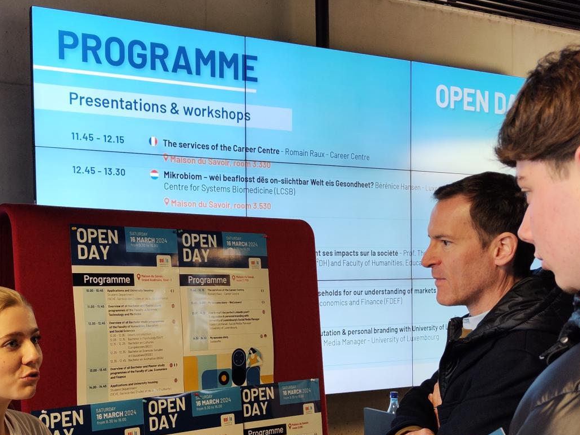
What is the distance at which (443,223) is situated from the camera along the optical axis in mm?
2111

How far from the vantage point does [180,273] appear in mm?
2684

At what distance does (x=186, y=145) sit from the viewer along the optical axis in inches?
170

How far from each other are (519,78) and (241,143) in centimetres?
236

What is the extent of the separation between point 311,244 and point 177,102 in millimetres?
1508

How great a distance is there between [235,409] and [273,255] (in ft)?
1.94

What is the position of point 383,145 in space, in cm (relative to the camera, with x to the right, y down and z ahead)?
(55, -42, 506)

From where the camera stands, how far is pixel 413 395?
2280mm

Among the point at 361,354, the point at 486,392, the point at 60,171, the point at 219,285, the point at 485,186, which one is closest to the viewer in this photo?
the point at 486,392

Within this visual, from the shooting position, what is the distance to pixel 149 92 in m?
4.21

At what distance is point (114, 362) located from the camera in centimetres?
246

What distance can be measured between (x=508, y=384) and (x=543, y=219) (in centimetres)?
75

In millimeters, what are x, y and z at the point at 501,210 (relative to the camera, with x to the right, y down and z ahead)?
(516, -12, 2077)

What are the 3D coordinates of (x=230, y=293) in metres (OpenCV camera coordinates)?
(-0.21, 0.26, 2.82)

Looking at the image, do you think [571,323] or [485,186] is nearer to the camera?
[571,323]

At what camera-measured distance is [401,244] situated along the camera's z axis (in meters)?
5.08

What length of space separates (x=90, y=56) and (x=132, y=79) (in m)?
0.25

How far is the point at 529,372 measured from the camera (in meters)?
1.72

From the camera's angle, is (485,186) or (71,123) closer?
(485,186)

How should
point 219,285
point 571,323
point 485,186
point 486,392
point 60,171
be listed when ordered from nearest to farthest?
1. point 571,323
2. point 486,392
3. point 485,186
4. point 219,285
5. point 60,171

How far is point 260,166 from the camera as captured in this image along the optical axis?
15.0ft

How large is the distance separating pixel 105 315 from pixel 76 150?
5.44ft

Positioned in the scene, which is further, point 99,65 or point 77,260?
point 99,65
